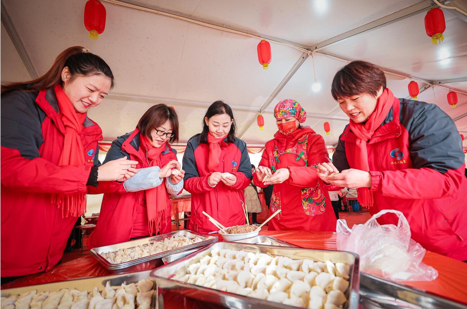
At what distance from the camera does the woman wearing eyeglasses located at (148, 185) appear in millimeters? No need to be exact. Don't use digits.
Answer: One thousand three hundred eighty-five millimetres
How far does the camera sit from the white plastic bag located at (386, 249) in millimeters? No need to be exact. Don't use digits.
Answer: Eight hundred twenty-one millimetres
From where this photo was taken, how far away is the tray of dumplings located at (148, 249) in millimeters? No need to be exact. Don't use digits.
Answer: One thousand one hundred twelve millimetres
